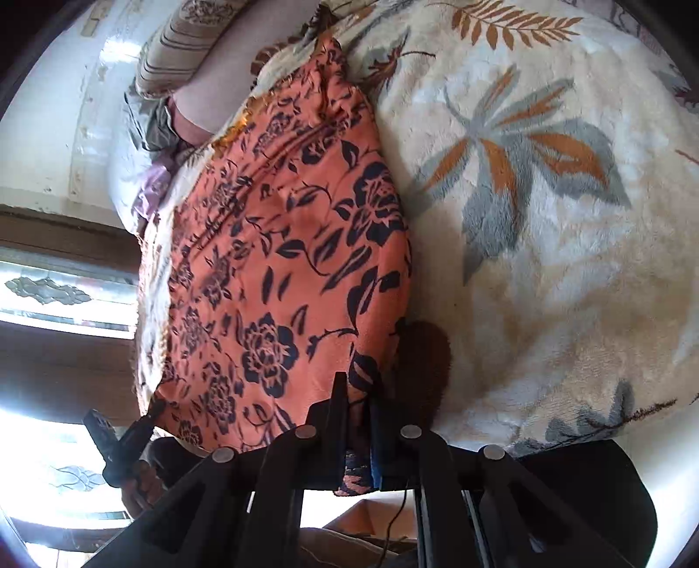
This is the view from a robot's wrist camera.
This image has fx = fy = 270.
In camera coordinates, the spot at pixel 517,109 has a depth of 11.4 cm.
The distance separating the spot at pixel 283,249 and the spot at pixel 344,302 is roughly 8.9 cm.
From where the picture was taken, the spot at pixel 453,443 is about 13.0 cm away.
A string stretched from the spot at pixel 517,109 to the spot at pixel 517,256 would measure 10.6 cm.
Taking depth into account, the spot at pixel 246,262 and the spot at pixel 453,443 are 24.8 cm apart.
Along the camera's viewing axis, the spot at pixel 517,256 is 11.7 cm out.
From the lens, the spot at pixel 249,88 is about 45.4 cm away.
